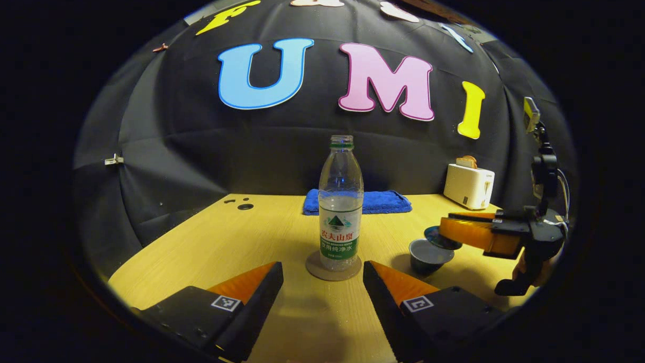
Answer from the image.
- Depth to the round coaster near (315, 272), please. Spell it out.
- Twenty-three centimetres
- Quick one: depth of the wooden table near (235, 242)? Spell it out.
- Thirty centimetres
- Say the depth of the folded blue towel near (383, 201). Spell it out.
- Fifty-one centimetres
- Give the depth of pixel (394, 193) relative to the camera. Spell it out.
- Fifty-six centimetres
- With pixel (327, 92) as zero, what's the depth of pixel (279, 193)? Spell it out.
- Fifteen centimetres
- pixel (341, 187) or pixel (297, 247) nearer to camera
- Pixel (341, 187)
